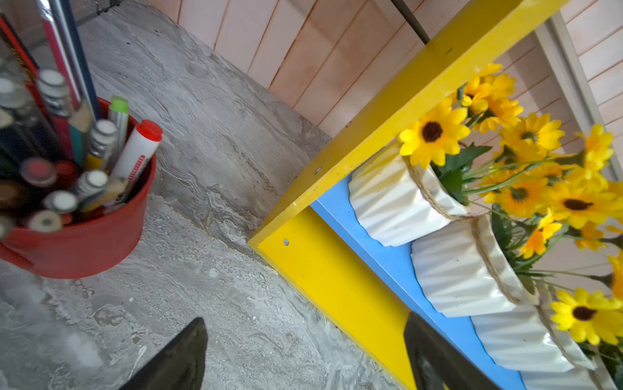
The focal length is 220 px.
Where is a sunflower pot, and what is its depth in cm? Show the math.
Location: (403, 205)
Endpoints: (364, 228), (435, 173)
Size in pixels = √((435 - 364)² + (228 - 173)²) = 90 px
Real size ≈ 7.8 cm
Depth = focal length × real size / size in pixels = 220 × 7.8 / 90 = 19.1 cm
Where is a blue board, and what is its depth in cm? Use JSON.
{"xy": [388, 260], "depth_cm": 22.4}
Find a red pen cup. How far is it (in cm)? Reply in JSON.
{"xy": [76, 252], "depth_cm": 14.6}
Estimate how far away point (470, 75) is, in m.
0.111
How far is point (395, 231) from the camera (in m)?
0.208
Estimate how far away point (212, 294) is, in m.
0.244
